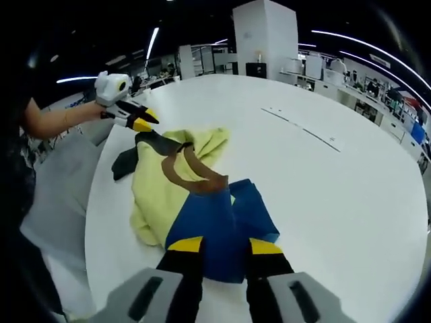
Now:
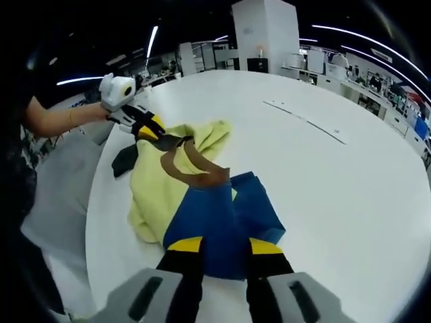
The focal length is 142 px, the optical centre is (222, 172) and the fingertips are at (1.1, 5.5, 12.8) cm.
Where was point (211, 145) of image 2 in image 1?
[209, 151]
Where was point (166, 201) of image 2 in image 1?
[168, 206]
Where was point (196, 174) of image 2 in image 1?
[197, 181]
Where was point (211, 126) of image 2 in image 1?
[210, 133]
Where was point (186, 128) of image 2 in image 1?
[186, 134]
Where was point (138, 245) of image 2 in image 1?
[139, 247]
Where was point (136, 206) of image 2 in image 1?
[138, 209]
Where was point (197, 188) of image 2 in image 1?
[198, 194]
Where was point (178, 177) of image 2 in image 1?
[179, 183]
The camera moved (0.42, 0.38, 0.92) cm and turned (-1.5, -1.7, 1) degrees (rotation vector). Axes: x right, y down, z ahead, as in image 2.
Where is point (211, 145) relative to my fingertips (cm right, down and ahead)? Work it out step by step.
Same point in image 1: (209, 151)
Lens distortion: small
Corrected for the turn = (209, 151) rotated by (1.5, 1.7, -1) degrees = (213, 147)
Parallax in x = 213 - 211 = 2 px, too small to triangulate
Estimated depth ~ 26.0 cm
Right of the camera ~ -2.1 cm
Down from the camera ~ -5.1 cm
Offset = (right, down, depth) - fingertips = (-2.1, -5.1, 26.0) - (1.1, 5.5, 12.8) = (-3.2, -10.6, 13.2) cm
Is that point where the fingertips would close? no
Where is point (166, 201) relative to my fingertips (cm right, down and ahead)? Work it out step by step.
Same point in image 1: (168, 206)
Lens distortion: small
Corrected for the turn = (168, 206) rotated by (1.5, 1.7, -1) degrees = (174, 203)
Parallax in x = 174 - 166 = 8 px, too small to triangulate
Estimated depth ~ 14.6 cm
Right of the camera ~ -6.1 cm
Down from the camera ~ 3.2 cm
Offset = (right, down, depth) - fingertips = (-6.1, 3.2, 14.6) - (1.1, 5.5, 12.8) = (-7.2, -2.3, 1.8) cm
Is that point where the fingertips would close? no
